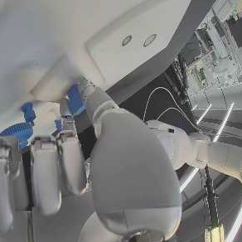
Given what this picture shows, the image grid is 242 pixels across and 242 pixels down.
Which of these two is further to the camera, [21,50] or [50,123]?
[50,123]

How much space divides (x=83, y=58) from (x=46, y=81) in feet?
0.138

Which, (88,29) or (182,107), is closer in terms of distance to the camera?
(88,29)

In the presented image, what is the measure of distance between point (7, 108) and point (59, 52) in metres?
0.072

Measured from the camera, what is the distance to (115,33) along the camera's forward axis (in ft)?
0.308

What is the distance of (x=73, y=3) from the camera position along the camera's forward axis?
0.169 ft

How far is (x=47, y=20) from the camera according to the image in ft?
0.158

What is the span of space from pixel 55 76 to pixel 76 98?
33mm

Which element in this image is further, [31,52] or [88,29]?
[88,29]

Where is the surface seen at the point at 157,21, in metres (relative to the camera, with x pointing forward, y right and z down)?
(0.116, 0.049, -0.094)

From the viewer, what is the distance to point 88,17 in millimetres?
69

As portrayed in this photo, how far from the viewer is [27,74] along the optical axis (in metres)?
0.068

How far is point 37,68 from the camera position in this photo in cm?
7.1

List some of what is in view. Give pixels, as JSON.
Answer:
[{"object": "blue gear", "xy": [17, 133]}]

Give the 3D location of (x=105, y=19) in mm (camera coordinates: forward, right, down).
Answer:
(81, -9, -69)

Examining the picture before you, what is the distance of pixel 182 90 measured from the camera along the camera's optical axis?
2.266 ft

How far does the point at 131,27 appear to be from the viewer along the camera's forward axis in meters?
0.100
